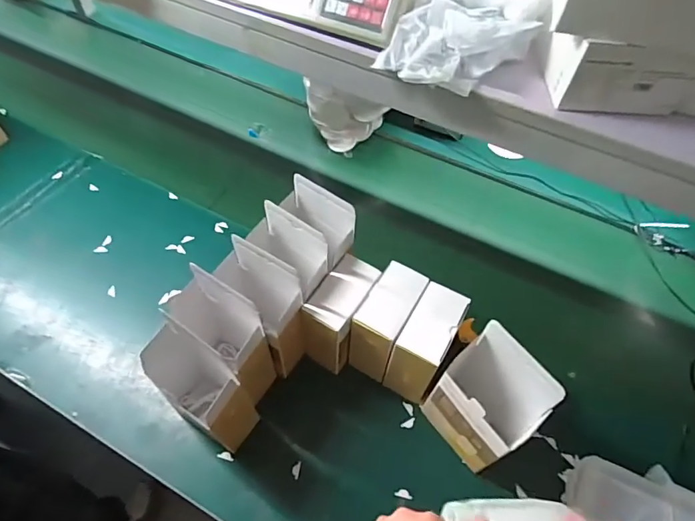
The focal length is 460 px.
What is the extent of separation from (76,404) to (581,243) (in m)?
1.01

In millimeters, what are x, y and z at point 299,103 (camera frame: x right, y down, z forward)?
(-119, -391, 1142)

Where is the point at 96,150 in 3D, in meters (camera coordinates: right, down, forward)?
(-0.577, -0.252, 1.052)

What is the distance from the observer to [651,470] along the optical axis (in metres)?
0.67

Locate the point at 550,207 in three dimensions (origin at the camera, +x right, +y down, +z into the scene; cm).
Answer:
(44.8, -11.7, 101.2)

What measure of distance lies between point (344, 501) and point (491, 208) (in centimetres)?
71.5

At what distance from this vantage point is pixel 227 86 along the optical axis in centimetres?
121.7

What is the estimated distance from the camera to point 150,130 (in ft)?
3.83

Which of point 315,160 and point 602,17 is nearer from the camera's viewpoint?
point 602,17

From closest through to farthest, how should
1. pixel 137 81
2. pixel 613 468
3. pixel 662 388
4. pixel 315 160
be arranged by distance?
pixel 613 468
pixel 662 388
pixel 315 160
pixel 137 81

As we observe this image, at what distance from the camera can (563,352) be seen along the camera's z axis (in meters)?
0.95

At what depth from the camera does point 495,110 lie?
0.47 meters

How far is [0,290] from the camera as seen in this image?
81.6 cm

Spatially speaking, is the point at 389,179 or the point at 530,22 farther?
the point at 389,179

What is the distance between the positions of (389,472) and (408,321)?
0.23 meters

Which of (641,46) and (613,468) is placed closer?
(641,46)

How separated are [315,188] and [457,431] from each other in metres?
0.41

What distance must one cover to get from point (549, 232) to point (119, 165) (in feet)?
3.19

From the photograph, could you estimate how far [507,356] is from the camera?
57.2cm

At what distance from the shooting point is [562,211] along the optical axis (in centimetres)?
100.3

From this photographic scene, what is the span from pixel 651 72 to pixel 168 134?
3.468ft

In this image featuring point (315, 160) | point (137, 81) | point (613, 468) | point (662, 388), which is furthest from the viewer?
point (137, 81)

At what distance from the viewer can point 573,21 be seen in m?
0.40
